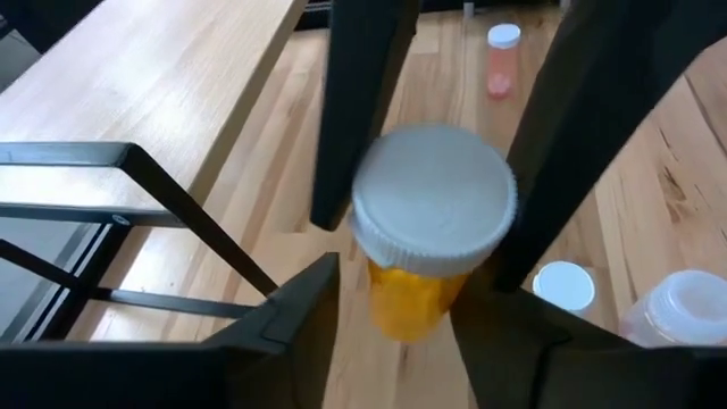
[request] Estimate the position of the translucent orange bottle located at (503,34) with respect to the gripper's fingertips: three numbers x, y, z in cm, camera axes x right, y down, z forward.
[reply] 10.6, -16.5, 19.9
